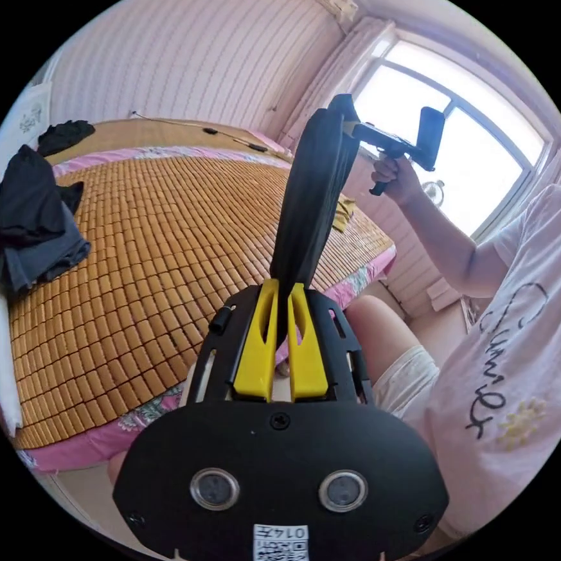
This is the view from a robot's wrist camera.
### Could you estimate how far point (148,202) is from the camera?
Around 0.399 m.

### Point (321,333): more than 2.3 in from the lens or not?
Yes.

